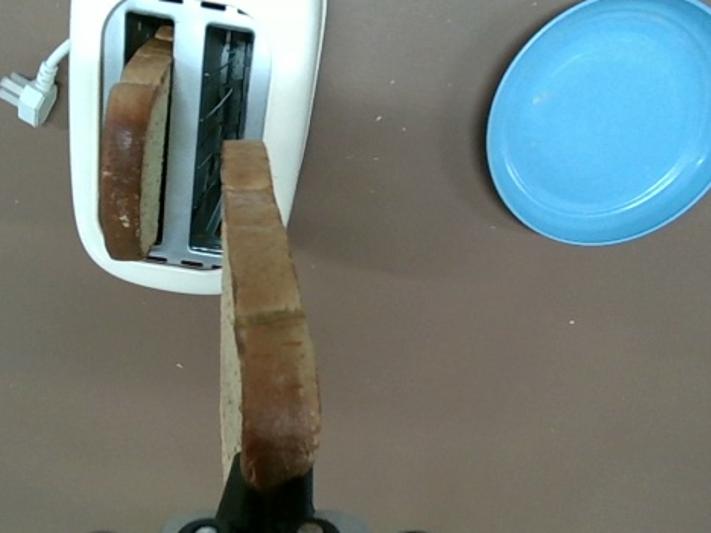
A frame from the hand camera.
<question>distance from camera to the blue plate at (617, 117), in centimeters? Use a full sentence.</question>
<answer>The blue plate at (617, 117) has a depth from the camera of 48.0 centimeters.</answer>
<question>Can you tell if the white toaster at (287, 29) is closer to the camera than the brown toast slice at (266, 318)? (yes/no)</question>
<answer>No</answer>
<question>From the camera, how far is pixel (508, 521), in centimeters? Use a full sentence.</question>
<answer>In this image, the depth of pixel (508, 521) is roughly 68.1 centimeters.</answer>
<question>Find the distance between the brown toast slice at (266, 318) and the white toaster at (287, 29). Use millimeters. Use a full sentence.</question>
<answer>In the real scene, the brown toast slice at (266, 318) and the white toaster at (287, 29) are separated by 216 millimeters, point to point.</answer>
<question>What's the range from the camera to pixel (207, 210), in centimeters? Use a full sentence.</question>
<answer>In camera coordinates, pixel (207, 210) has a depth of 35.1 centimeters.</answer>
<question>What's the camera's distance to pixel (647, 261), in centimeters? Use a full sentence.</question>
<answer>Pixel (647, 261) lies at roughly 54.8 centimeters from the camera.</answer>
